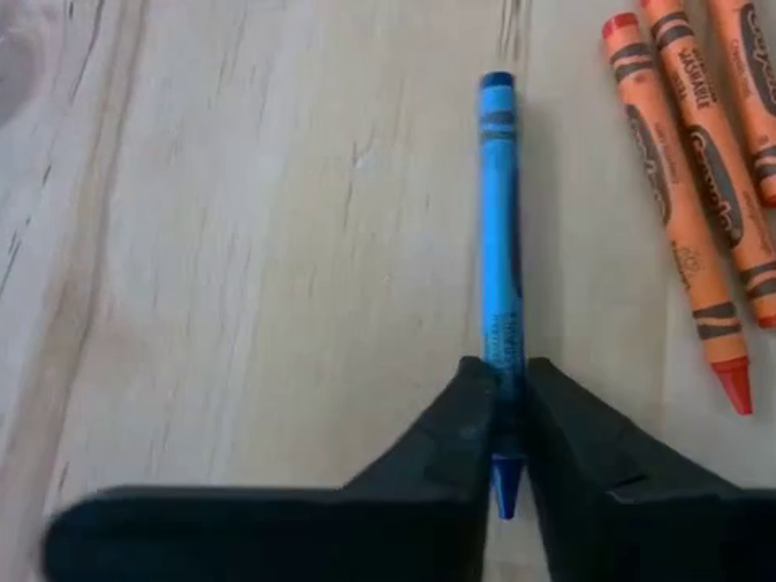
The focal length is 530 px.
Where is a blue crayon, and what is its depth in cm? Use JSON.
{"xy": [498, 227], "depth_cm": 10.4}
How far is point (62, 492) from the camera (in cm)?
10.2
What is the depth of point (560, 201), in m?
0.115
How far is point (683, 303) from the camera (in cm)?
11.4
